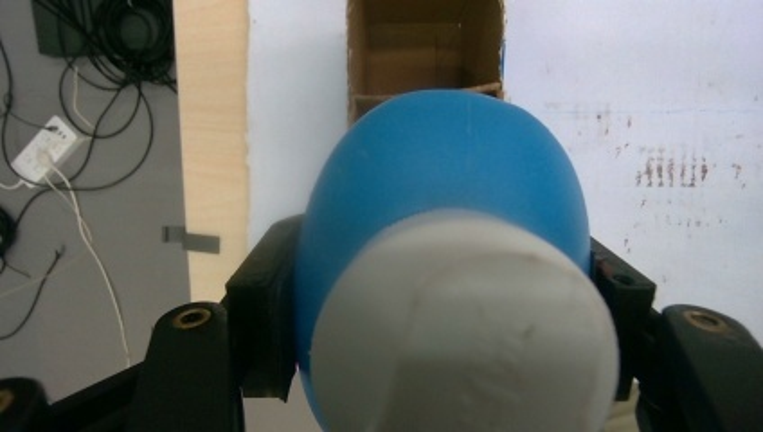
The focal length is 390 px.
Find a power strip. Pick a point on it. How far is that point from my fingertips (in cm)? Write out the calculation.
Where the fingertips would meet: pixel (415, 242), depth ≈ 11.4 cm
Power strip: pixel (40, 152), depth ≈ 114.8 cm
Ahead = object depth - fingertip depth = 114.8 - 11.4 = 103.4 cm
Right of the fingertips ≈ -102.2 cm
Down from the fingertips ≈ -19.9 cm
Straight-line distance = √(ahead² + right² + down²) = √(103.4² + (-102.2)² + (-19.9)²) = 146.7 cm
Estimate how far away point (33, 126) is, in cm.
113.7
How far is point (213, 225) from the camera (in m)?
0.46
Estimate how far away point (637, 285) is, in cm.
7.6
